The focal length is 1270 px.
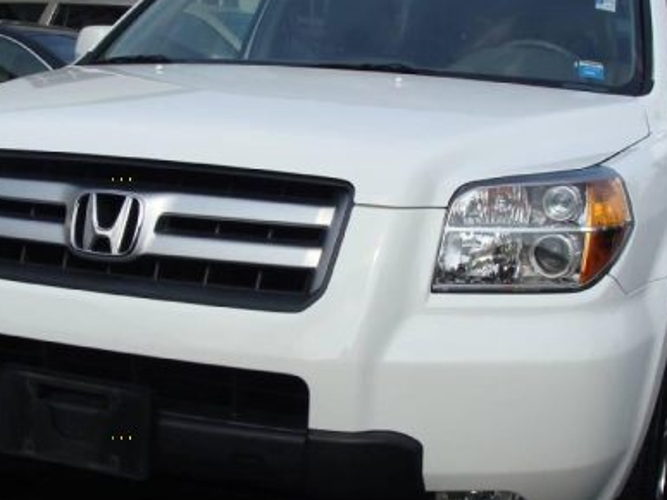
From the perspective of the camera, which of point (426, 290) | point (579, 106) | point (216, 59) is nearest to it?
point (426, 290)

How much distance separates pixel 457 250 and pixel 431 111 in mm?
462

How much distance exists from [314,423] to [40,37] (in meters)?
8.09

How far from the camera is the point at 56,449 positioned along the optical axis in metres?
2.81

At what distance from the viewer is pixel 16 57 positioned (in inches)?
391

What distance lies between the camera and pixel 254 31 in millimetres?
4187

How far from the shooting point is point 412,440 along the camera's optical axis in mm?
2613

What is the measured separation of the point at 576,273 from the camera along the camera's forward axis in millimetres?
2743

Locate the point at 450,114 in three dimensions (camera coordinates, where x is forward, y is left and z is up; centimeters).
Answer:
(299, -28, 32)

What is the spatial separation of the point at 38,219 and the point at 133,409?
1.76 ft

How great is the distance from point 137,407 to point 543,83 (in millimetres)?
1528

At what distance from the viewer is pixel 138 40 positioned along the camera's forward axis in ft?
13.7

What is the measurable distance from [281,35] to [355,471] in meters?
1.87

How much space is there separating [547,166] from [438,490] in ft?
2.47

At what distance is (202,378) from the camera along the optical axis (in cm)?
274

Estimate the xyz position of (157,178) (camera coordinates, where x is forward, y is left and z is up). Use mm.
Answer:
(2825, 393, 160)

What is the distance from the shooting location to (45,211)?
116 inches

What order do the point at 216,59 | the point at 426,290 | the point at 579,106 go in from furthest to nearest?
the point at 216,59, the point at 579,106, the point at 426,290

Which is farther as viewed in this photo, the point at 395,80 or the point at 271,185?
the point at 395,80

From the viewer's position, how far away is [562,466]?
2667 mm

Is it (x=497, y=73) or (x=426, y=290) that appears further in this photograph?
(x=497, y=73)

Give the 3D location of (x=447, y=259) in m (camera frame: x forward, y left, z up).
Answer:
(2.70, -0.24, -0.02)
